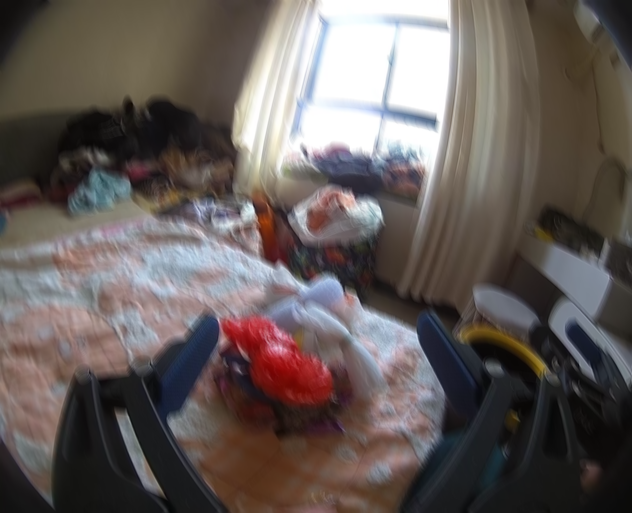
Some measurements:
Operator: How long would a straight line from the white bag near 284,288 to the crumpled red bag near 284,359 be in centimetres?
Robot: 19 cm
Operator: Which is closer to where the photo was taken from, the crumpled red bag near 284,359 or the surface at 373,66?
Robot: the crumpled red bag near 284,359
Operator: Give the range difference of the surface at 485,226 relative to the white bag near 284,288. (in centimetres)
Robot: 77 cm
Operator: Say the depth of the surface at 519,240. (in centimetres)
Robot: 107 cm
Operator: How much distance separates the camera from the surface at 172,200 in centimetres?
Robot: 141 cm
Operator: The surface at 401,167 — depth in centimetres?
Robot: 147 cm
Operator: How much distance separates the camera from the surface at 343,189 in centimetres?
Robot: 157 cm
